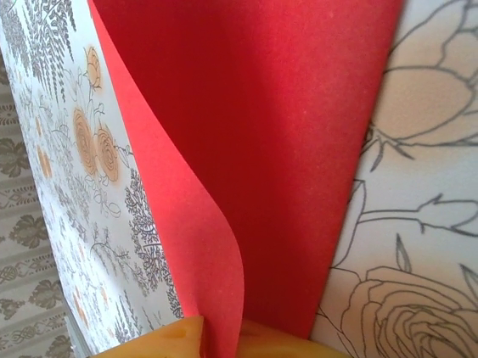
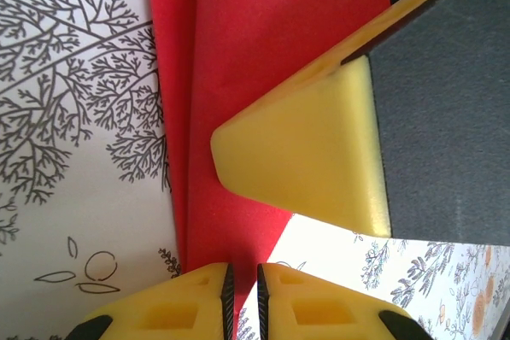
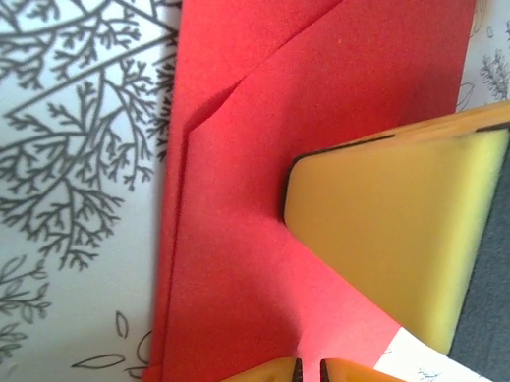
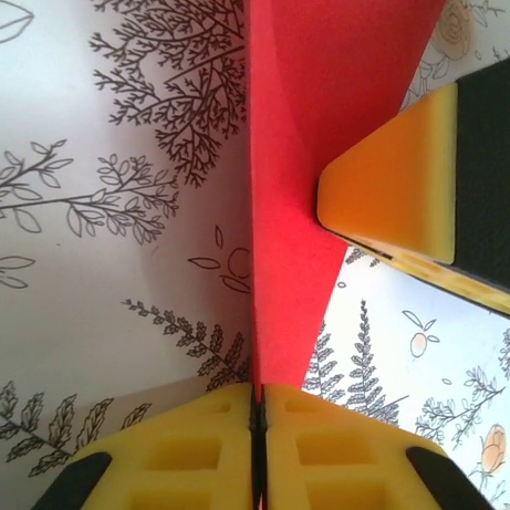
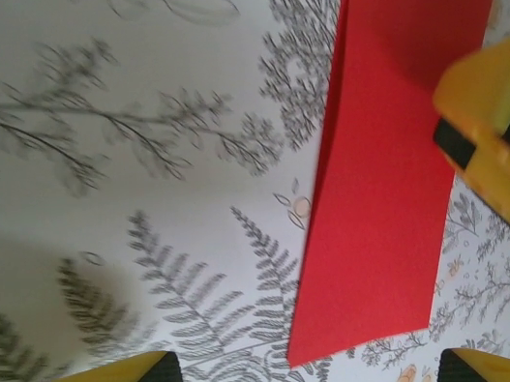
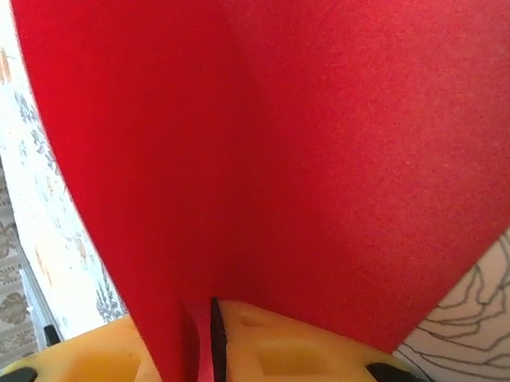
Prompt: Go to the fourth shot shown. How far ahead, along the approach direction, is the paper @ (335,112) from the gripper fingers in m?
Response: 0.053 meters

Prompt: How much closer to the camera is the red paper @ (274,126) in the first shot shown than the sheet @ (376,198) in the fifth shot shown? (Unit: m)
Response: 0.095 meters

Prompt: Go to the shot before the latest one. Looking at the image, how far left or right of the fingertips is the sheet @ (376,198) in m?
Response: right: 0.029 meters

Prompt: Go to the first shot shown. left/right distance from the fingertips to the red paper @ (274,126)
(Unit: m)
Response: right: 0.012 meters

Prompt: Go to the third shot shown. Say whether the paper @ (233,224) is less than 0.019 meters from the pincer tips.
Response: no

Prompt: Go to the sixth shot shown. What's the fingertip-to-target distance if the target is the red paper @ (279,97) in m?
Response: 0.053 meters

